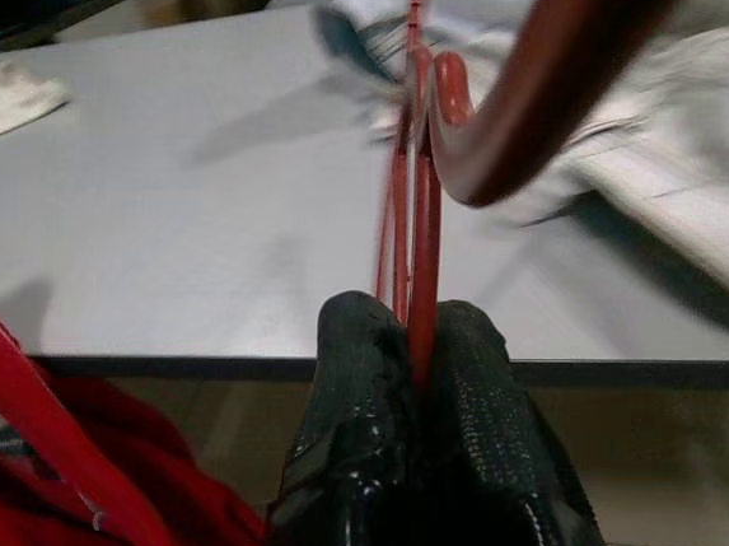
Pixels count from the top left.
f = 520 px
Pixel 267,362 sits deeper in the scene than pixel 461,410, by 17.4 centimetres.
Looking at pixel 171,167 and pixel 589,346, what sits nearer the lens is pixel 589,346.
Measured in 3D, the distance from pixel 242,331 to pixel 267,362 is 2.5 centimetres.
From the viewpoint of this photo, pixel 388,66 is 41.8 centimetres away.
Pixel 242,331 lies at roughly 25.3 centimetres from the camera.
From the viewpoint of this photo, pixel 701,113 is 26.2 centimetres away.
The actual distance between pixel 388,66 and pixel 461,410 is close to 39.9 centimetres.
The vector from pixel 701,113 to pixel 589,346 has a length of 15.2 centimetres.
